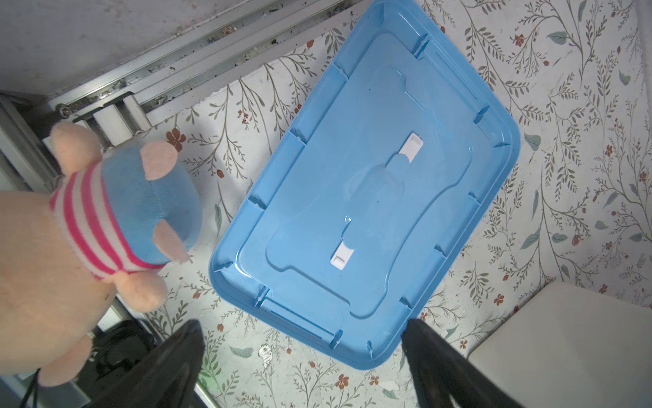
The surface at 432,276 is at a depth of 11.3 in.
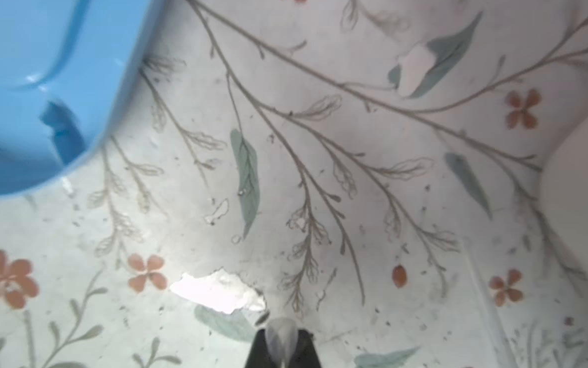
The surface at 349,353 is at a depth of 5.2 in.
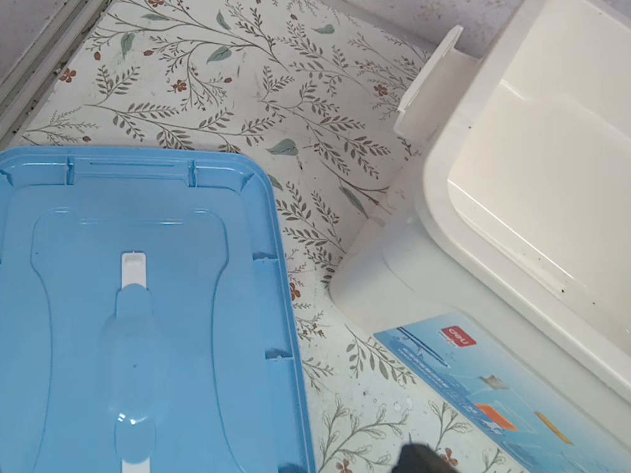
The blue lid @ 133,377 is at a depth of 11.1 in.
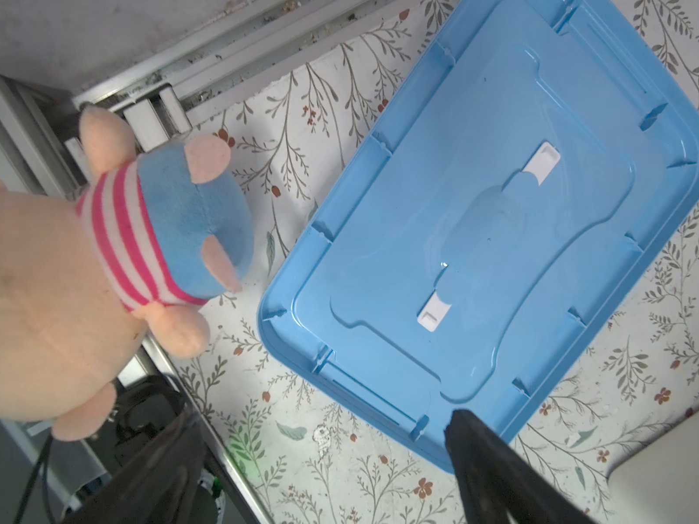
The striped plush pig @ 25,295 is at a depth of 4.6 in.
